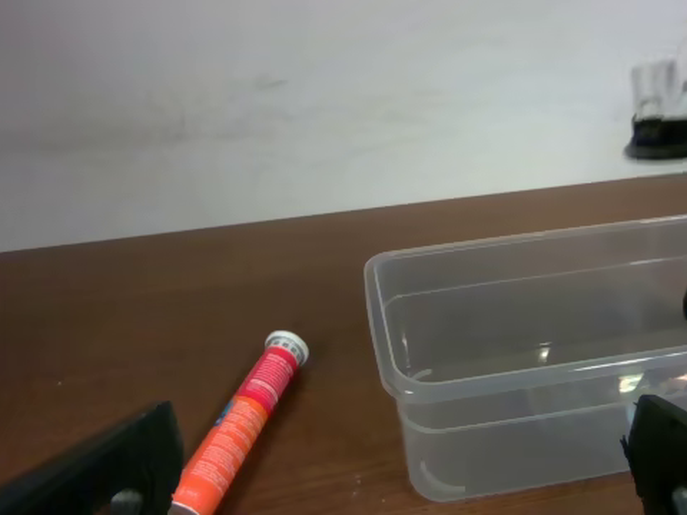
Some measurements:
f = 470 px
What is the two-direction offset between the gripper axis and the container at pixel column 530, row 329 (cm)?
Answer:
In the tool frame, pointing the fingers straight at the container at pixel column 530, row 329 calls for a shift of 9.4cm right and 13.6cm down.
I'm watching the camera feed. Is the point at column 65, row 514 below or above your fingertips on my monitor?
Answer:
In the photo, the point at column 65, row 514 is below the fingertips.
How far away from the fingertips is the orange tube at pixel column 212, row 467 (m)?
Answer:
Looks like 0.217m.
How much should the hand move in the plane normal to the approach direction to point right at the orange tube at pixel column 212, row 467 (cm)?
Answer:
It's 11.1cm left and 14.9cm down in the gripper's frame.
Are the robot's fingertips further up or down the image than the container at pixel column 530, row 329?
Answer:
In the image, the robot's fingertips appear further down.
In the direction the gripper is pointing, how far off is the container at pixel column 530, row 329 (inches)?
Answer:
I'd say 9.0in.
